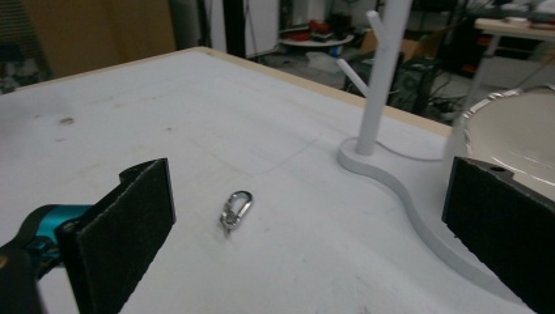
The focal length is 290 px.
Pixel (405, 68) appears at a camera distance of 164 cm.
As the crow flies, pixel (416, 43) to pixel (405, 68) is 66 cm.
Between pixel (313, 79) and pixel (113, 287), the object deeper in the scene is pixel (313, 79).
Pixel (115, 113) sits 43 cm from the camera.
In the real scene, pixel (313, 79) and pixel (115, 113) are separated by 206 cm, point to point.
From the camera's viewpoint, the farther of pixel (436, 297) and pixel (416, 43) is pixel (416, 43).
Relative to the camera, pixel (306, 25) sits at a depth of 296 cm.
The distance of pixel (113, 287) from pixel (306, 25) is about 324 cm.
